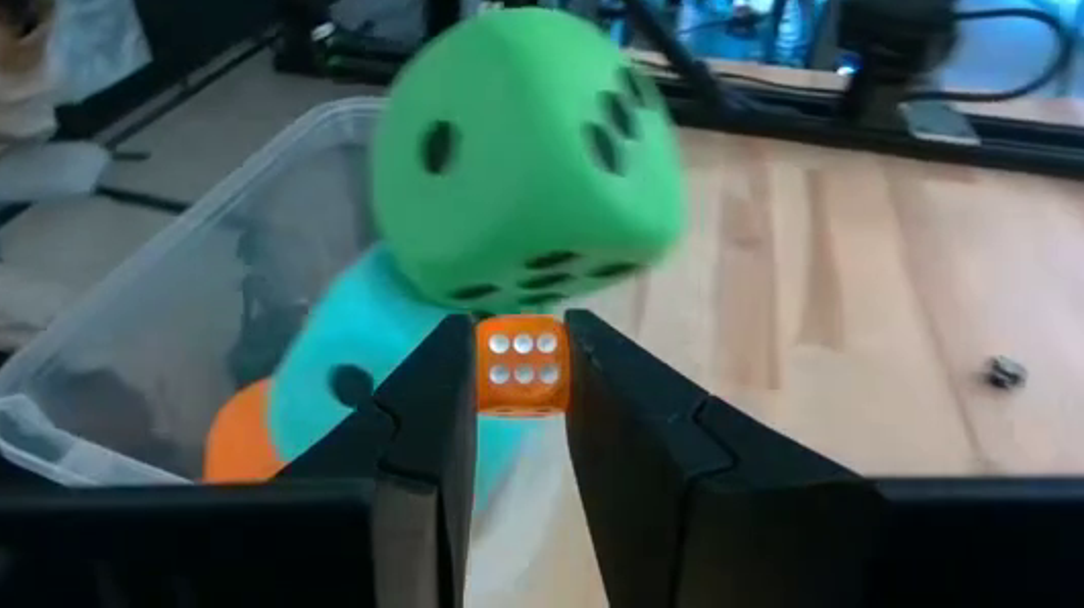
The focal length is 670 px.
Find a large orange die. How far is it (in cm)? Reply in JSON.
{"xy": [523, 349], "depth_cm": 9.9}
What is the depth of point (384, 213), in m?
0.218
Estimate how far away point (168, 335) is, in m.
0.281
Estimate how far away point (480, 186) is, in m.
0.193
